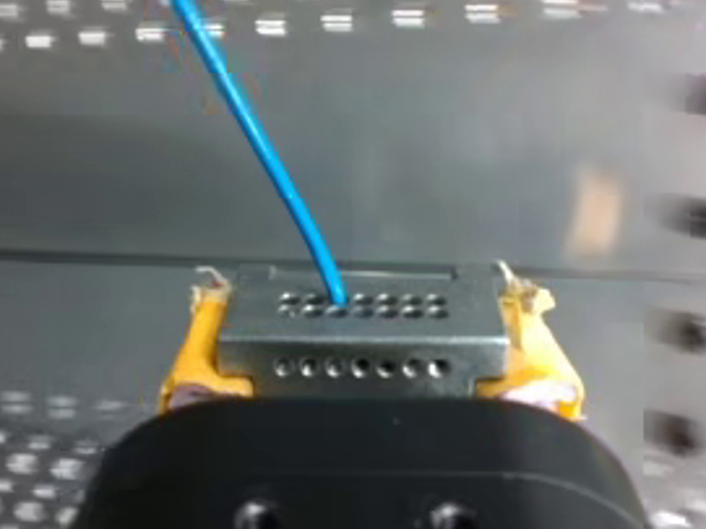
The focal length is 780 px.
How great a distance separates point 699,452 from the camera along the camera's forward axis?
21.8cm

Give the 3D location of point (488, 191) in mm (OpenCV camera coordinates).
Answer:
(38, -20, 218)

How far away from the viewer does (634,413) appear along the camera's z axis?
8.68 inches

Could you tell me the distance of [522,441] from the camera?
0.08m

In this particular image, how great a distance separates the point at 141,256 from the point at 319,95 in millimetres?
83

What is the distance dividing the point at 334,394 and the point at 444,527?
4.6 centimetres

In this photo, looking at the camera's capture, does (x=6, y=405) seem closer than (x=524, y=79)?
No

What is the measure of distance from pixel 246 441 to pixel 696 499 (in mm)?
184

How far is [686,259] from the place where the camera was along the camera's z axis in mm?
206

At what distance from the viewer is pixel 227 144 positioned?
0.24 metres

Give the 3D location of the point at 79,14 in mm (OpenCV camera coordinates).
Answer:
(-85, -77, 244)

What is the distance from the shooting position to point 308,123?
230 millimetres

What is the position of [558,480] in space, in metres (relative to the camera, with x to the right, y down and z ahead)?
(0.020, 0.021, 0.076)

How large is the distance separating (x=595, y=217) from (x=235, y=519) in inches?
6.40

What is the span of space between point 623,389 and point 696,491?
36mm

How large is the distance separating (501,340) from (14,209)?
0.21 m

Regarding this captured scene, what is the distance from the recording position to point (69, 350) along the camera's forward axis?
0.28 meters

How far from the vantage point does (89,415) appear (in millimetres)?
283

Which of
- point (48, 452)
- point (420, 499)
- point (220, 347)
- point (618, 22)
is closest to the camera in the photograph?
point (420, 499)

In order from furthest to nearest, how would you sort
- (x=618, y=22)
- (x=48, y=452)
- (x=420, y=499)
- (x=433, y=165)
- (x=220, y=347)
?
(x=48, y=452) → (x=433, y=165) → (x=618, y=22) → (x=220, y=347) → (x=420, y=499)

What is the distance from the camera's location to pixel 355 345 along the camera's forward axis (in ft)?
0.37

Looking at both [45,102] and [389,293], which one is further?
[45,102]

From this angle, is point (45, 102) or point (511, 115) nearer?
point (511, 115)
